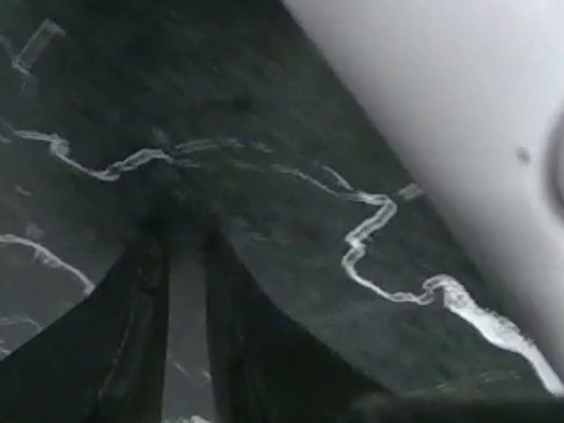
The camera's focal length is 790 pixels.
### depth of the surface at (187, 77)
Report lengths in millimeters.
around 134 millimeters

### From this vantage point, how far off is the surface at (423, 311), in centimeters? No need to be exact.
around 16 centimeters

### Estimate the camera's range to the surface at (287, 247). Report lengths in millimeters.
around 153 millimeters

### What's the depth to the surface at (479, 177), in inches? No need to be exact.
around 4 inches

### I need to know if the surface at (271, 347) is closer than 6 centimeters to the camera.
no

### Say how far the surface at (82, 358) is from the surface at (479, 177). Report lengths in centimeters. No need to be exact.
around 6 centimeters

